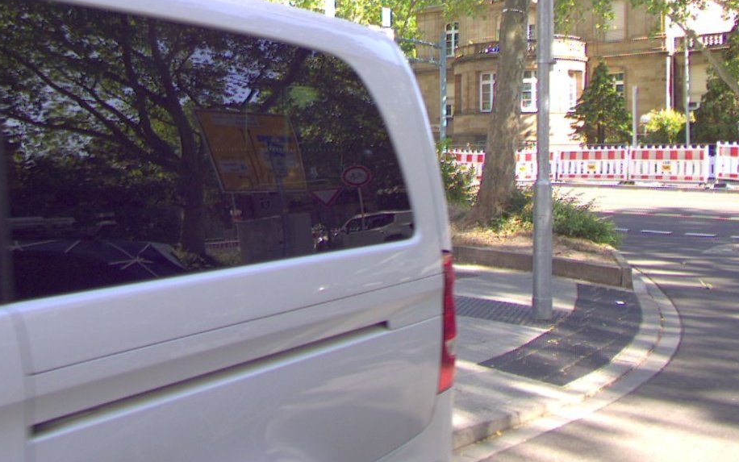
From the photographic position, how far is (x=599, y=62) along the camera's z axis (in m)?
43.8

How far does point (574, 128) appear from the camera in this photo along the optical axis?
159ft

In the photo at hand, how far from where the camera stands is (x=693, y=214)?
17.5 metres

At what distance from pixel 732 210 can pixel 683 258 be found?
7.16 meters

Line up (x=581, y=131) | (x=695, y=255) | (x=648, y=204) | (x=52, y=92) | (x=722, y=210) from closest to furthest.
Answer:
(x=52, y=92)
(x=695, y=255)
(x=722, y=210)
(x=648, y=204)
(x=581, y=131)

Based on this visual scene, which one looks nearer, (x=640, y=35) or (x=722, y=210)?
(x=722, y=210)

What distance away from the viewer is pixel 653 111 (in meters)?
43.6

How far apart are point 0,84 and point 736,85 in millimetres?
43717

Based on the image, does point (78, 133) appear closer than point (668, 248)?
Yes

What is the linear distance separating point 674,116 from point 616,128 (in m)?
3.73

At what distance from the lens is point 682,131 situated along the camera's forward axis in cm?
4432

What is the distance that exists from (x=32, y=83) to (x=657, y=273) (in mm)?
9153

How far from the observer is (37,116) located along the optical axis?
1307 mm

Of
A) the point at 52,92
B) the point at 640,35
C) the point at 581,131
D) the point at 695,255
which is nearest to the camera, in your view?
the point at 52,92

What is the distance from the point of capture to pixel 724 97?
133 ft

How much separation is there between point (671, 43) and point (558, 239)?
40.3 meters

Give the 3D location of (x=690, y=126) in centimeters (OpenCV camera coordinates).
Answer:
(1587, -527, 4345)

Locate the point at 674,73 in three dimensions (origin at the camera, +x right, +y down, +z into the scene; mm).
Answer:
(16460, -8519, 47093)

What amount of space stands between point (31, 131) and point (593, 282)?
334 inches

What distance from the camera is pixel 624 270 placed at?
9.38m

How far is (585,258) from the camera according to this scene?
9.62 m

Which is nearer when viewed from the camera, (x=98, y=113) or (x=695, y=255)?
(x=98, y=113)

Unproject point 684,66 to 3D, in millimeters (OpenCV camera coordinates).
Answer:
(17068, -8951, 47252)
